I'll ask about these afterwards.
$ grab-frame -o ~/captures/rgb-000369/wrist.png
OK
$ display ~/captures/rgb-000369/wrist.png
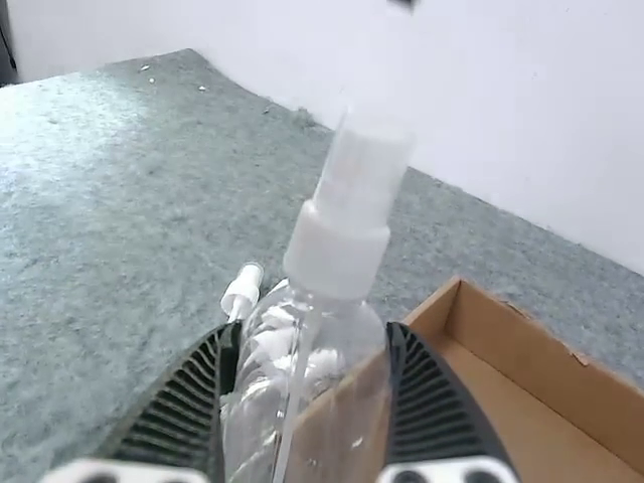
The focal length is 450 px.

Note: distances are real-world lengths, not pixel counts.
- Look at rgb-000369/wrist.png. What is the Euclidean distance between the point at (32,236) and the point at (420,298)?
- The Euclidean distance from the point at (32,236) to the point at (420,298) measures 31.7 cm.
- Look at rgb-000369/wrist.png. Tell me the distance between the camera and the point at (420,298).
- The camera's distance to the point at (420,298) comes out to 37.0 cm.
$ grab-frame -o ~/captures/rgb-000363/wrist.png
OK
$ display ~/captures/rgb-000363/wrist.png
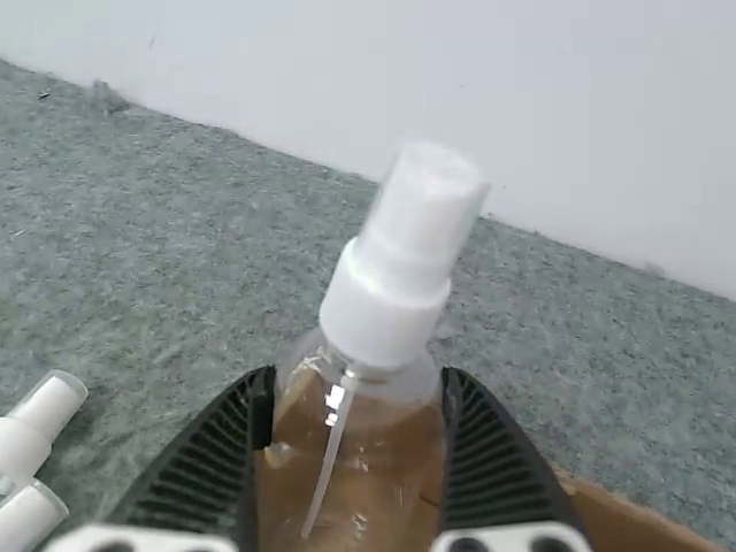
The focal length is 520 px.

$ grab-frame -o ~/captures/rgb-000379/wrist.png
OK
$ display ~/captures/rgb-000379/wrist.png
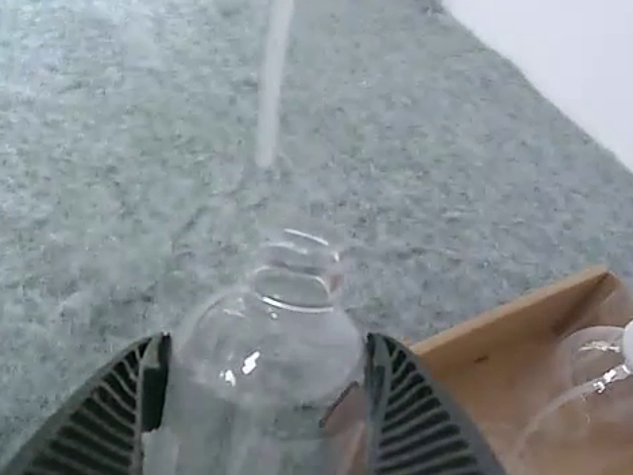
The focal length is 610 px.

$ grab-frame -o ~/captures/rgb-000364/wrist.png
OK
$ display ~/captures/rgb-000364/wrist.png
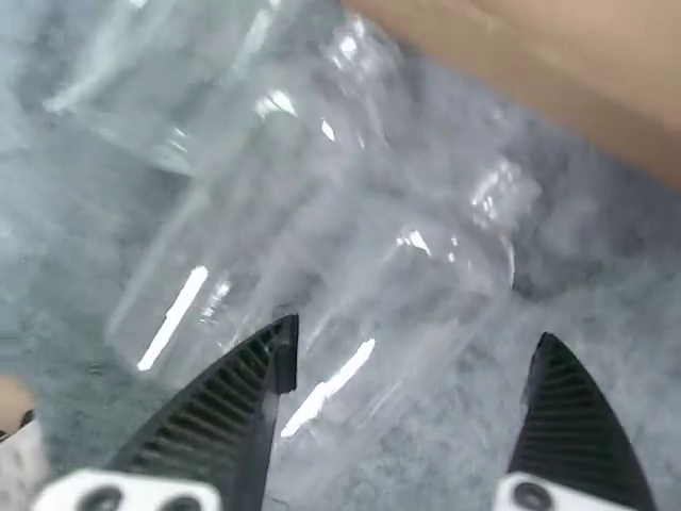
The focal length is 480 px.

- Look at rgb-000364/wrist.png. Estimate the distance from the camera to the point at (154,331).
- The point at (154,331) appears at a camera distance of 18.3 cm.
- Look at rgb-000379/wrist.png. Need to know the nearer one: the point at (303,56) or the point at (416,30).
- Comparing the point at (303,56) with the point at (416,30), the nearer to the camera is the point at (303,56).
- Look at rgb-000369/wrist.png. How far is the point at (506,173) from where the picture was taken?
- The camera depth at the point at (506,173) is 47.9 cm.
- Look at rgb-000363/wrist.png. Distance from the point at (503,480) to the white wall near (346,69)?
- Measured point to point, the white wall near (346,69) and the point at (503,480) are 31.9 cm apart.
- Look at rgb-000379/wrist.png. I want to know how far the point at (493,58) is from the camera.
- The camera is separated from the point at (493,58) by 55.4 cm.
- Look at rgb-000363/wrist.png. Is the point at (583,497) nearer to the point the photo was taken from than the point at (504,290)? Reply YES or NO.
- YES.
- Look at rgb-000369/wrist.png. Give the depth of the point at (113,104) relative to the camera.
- From the lens, the point at (113,104) is about 57.2 cm away.
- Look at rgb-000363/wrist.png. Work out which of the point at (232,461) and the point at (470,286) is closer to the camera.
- From the camera's viewpoint, the closer of the point at (232,461) and the point at (470,286) is the point at (232,461).
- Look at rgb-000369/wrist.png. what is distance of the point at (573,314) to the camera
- The image puts the point at (573,314) at a depth of 38.2 cm.
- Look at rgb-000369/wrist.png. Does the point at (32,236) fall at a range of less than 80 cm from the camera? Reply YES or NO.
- YES.
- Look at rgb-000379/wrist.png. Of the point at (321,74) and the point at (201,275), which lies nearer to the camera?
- Of the two, the point at (321,74) and the point at (201,275), the one nearest the camera is the point at (201,275).
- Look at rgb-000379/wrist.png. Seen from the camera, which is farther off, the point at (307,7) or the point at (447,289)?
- Between the point at (307,7) and the point at (447,289), the one lying at greater depth is the point at (307,7).
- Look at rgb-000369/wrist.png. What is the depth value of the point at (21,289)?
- The point at (21,289) lies at roughly 32.3 cm from the camera.
